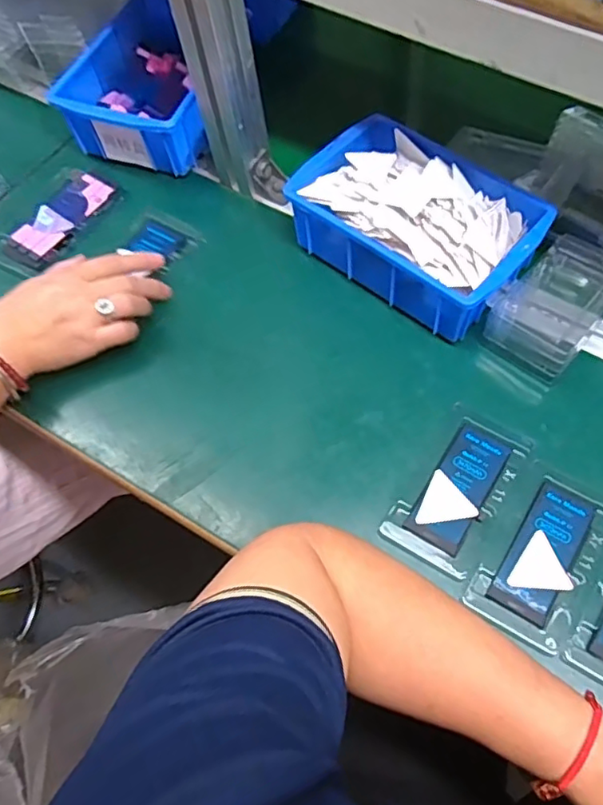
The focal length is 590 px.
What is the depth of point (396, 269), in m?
0.491
